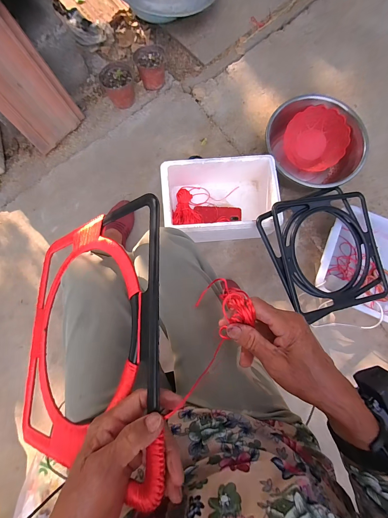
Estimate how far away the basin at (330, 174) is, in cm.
82.5
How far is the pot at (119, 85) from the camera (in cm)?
90.4
